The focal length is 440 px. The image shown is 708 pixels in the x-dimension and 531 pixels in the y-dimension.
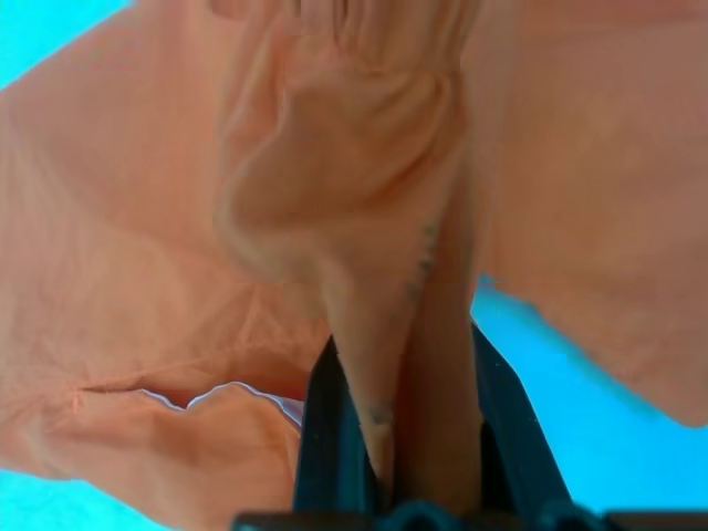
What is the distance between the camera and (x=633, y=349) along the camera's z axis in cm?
12.4

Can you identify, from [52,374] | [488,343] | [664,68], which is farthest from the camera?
[52,374]

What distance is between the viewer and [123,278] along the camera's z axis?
144mm

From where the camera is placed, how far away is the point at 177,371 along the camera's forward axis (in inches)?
5.50

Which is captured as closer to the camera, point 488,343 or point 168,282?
point 488,343

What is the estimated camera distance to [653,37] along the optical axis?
4.81 inches

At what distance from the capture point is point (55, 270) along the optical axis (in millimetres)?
155

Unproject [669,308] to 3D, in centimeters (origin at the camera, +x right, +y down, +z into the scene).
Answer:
(8.9, 1.2, 12.1)

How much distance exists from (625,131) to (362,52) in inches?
3.56

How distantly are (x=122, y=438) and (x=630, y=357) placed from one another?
0.162 metres

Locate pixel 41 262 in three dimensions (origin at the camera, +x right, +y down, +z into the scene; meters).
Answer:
(-0.112, -0.001, 0.156)

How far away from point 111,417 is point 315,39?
5.52 inches

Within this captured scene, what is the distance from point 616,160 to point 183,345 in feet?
0.456

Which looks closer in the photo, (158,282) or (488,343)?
(488,343)

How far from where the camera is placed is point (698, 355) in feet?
0.397

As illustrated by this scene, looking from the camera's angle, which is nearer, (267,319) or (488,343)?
(488,343)

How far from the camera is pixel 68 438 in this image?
15.4cm

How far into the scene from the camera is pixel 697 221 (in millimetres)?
120

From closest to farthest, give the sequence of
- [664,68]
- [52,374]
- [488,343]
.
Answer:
[488,343] < [664,68] < [52,374]

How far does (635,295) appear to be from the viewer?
121 mm

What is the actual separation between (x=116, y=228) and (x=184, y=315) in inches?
1.47

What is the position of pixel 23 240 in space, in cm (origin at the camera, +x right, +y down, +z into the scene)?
(-11.9, -0.9, 15.7)

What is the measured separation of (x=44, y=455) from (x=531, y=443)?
175 millimetres
